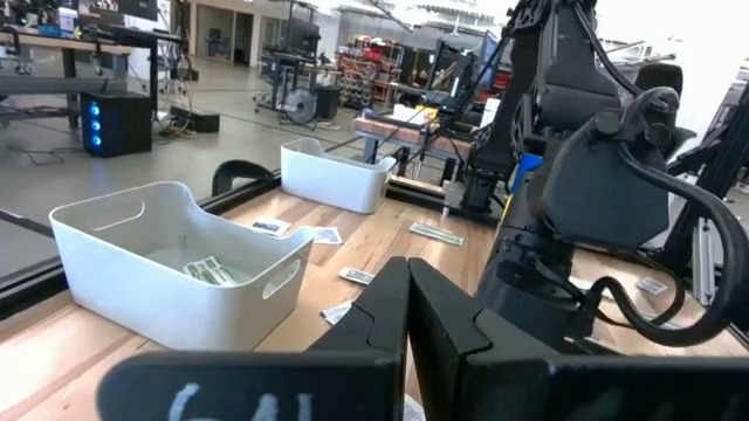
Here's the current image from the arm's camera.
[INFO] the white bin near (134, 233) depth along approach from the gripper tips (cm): 26.3
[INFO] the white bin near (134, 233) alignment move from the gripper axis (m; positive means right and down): -0.263, 0.095
